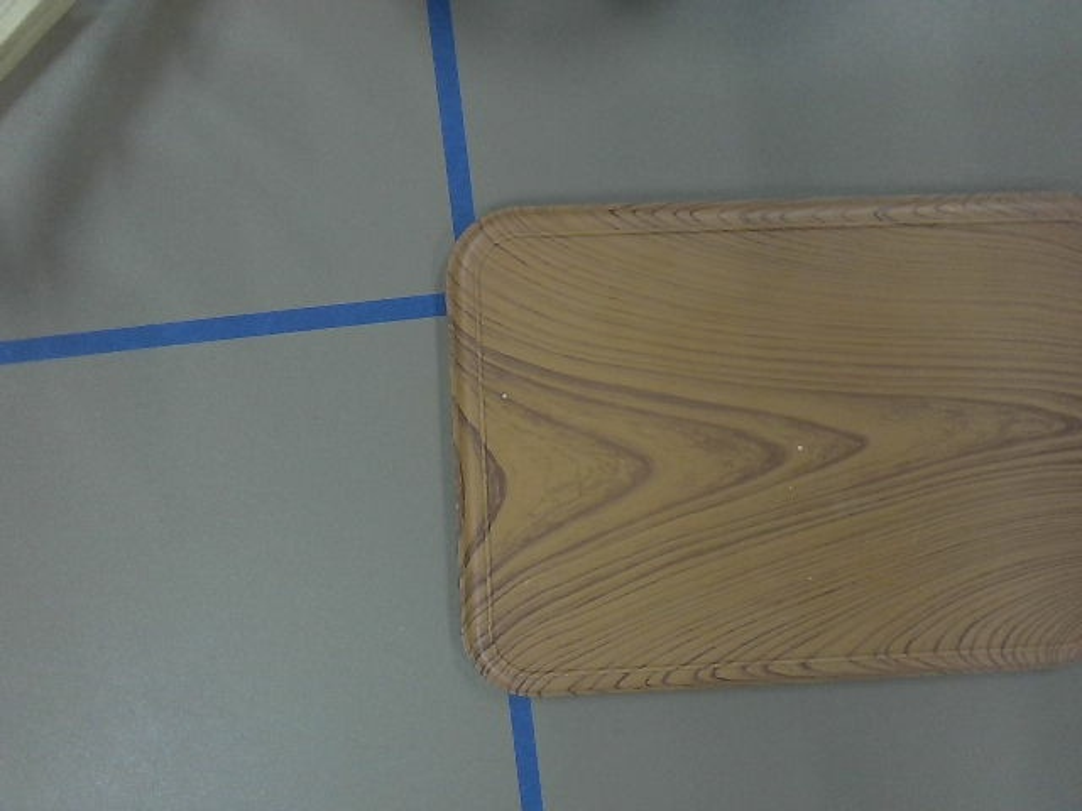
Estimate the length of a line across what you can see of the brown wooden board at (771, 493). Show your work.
Real size ≈ 21.2 cm
Opposite edges: (763, 203), (777, 679)
Size in pixels = √((777 - 763)² + (679 - 203)²) = 476 px
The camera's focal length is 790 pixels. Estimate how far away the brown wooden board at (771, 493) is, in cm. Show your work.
Depth = focal length × real size / size in pixels = 790 × 21.2 / 476 = 35.2 cm
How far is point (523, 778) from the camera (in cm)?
35.7
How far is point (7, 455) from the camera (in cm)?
34.2
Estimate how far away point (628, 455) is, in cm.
34.3
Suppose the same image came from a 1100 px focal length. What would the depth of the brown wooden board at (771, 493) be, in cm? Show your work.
Depth = focal length × real size / size in pixels = 1100 × 21.2 / 476 = 49.0 cm
